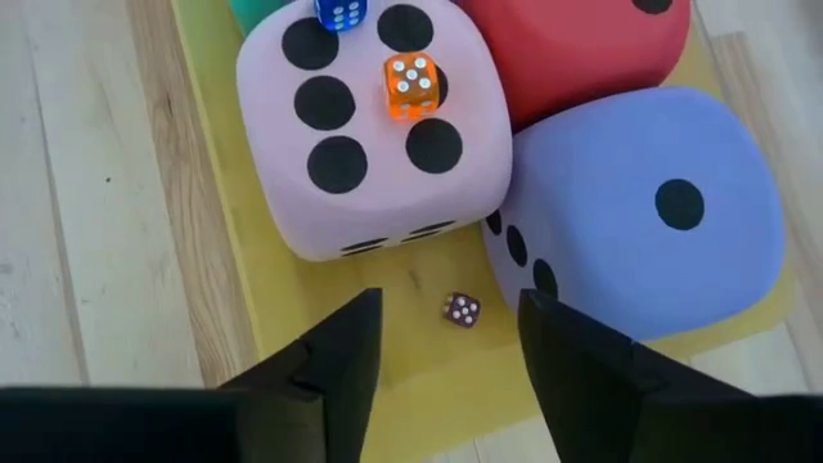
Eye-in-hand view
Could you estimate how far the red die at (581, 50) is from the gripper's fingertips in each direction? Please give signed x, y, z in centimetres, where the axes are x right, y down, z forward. (4.4, -7.9, 2.8)
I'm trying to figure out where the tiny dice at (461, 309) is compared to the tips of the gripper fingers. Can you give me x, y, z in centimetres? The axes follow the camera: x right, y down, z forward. (1.1, 1.7, 9.0)
